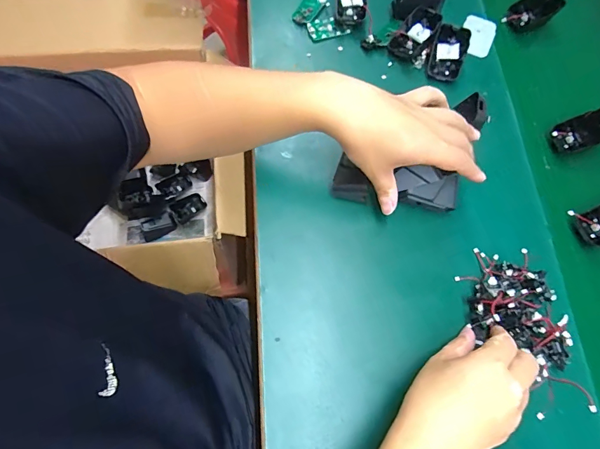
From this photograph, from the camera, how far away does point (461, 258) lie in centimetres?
43.8

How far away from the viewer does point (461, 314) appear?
1.342 feet

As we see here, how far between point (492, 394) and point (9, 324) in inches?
13.61

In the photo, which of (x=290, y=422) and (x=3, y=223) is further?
(x=290, y=422)

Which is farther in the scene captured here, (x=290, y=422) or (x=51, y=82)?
(x=290, y=422)

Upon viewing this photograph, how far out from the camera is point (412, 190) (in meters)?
0.421

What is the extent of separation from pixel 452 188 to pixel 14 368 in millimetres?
406

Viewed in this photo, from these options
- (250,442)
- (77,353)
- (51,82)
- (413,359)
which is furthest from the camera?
(250,442)

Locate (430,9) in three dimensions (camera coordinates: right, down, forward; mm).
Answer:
(172, -283, 503)

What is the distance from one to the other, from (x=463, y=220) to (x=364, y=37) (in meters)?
0.279

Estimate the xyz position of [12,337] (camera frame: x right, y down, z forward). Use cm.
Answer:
(-15.6, 6.2, 20.8)

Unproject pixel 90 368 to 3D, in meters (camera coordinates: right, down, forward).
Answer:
(-0.145, 0.100, 0.264)

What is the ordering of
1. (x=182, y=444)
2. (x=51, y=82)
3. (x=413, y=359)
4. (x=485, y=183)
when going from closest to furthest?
(x=51, y=82) < (x=182, y=444) < (x=413, y=359) < (x=485, y=183)

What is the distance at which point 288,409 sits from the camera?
0.378 m

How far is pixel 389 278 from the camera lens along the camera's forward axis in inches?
16.75

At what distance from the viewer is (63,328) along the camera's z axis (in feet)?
0.800

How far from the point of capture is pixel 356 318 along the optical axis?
0.404m

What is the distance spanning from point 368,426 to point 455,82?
0.429 m

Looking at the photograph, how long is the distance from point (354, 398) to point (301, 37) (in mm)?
461

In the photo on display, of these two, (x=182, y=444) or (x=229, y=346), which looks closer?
(x=182, y=444)

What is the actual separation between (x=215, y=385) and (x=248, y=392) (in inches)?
2.29

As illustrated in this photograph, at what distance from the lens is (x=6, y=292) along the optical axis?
0.699ft

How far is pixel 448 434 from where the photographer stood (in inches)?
12.20
